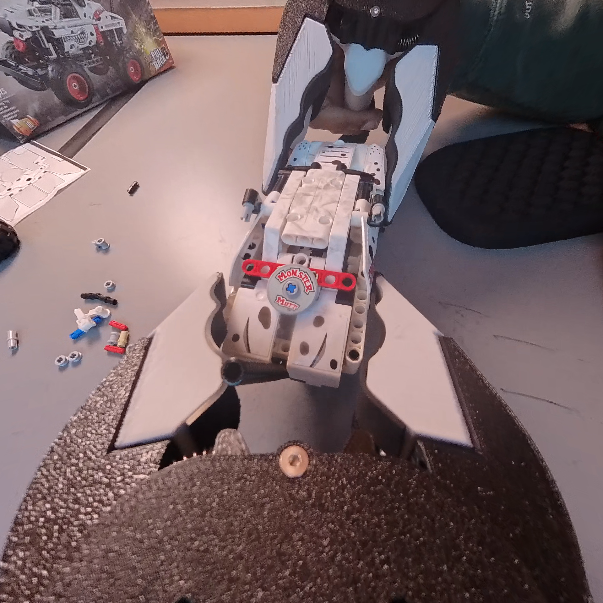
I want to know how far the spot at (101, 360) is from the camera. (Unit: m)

0.192 meters

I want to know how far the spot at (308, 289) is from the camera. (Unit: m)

0.114 meters

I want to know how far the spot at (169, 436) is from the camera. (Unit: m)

0.060 meters

